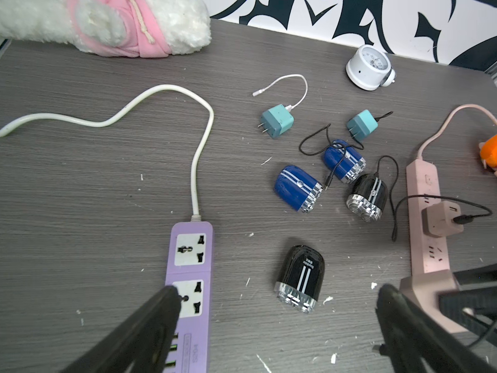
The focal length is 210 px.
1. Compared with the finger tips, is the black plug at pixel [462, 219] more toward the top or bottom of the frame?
Top.
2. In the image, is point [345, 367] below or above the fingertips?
Below.
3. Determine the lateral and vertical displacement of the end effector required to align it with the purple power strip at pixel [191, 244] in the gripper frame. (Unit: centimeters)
10.1 centimeters left, then 9.1 centimeters down.
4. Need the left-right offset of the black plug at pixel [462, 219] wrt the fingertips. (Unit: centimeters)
25.8 centimeters right.
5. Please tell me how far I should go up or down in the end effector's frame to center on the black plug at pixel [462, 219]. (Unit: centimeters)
8.7 centimeters down.
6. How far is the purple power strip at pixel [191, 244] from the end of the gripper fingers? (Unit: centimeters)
18.8 centimeters.
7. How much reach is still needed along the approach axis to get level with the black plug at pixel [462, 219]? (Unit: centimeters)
16.9 centimeters.
